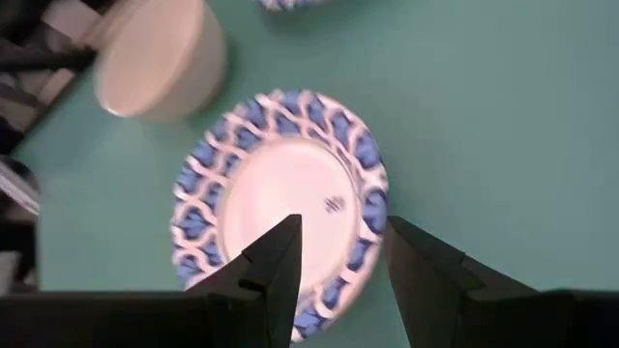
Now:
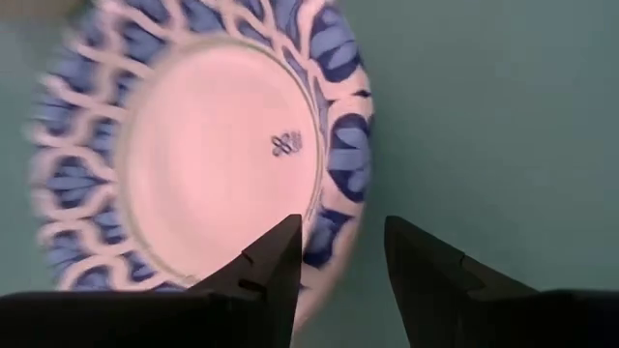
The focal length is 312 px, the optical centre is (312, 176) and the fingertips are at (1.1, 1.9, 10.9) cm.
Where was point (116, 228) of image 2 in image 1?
[215, 256]
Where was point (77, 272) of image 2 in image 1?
[193, 282]
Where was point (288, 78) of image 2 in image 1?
[339, 165]
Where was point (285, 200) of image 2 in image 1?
[332, 241]
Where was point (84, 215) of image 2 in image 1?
[199, 245]
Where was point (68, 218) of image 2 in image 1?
[190, 247]
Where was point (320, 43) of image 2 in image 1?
[360, 149]
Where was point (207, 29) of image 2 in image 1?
[288, 132]
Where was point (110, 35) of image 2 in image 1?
[231, 134]
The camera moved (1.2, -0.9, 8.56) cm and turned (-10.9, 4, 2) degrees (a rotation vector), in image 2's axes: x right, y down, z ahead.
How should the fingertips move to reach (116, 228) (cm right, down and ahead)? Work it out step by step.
Same point in image 1: (215, 256)
Lens distortion: small
With the camera's turn undone = (215, 256) rotated by (10.9, -4, -2) degrees = (196, 200)
Parallax in x = 196 - 116 = 80 px
Pixels from centre = 196 - 312 = -116 px
Depth = (focal length × move right - pixels from centre × move ahead) / parallax = (312 × 1.2 - (-116) × 8.56) / 80 = (374.4 - (-992.96)) / 80 = 1367.36 / 80 = 17.1 cm
Right of the camera ≈ -10.9 cm
Down from the camera ≈ 2.9 cm
From the fingertips = (right, down, depth) - fingertips = (-10.9, 2.9, 17.1) - (1.1, 1.9, 10.9) = (-12.0, 1.0, 6.2) cm
Would the fingertips close on that exact spot? no
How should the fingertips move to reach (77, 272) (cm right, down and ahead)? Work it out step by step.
Same point in image 1: (193, 282)
Lens distortion: small
With the camera's turn undone = (193, 282) rotated by (10.9, -4, -2) degrees = (176, 225)
Parallax in x = 176 - 77 = 99 px
Pixels from centre = 176 - 312 = -136 px
Depth = (focal length × move right - pixels from centre × move ahead) / parallax = (312 × 1.2 - (-136) × 8.56) / 99 = (374.4 - (-1164.16)) / 99 = 1538.56 / 99 = 15.5 cm
Right of the camera = (x - centre x) × depth / focal length = (77 - 312) × 15.5 / 312 = -11.7 cm
Down from the camera = (y - centre y) × depth / focal length = (272 - 176) × 15.5 / 312 = 4.8 cm
From the fingertips = (right, down, depth) - fingertips = (-11.7, 4.8, 15.5) - (1.1, 1.9, 10.9) = (-12.8, 2.9, 4.6) cm
Would the fingertips close on that exact spot? no
